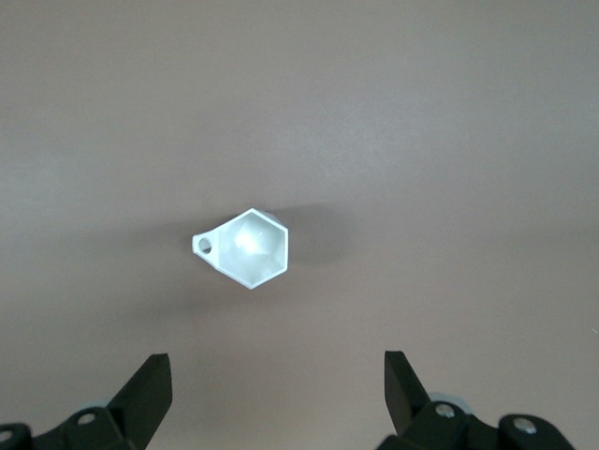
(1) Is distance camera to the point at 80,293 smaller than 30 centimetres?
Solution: no
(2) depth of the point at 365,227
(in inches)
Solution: 18.8 inches or so.
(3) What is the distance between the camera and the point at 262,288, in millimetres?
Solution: Roughly 486 millimetres from the viewpoint.
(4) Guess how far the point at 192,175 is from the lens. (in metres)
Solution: It's 0.462 metres away.
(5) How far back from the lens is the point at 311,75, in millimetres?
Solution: Roughly 447 millimetres from the viewpoint.
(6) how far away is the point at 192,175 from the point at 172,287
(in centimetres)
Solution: About 15.1 centimetres apart.
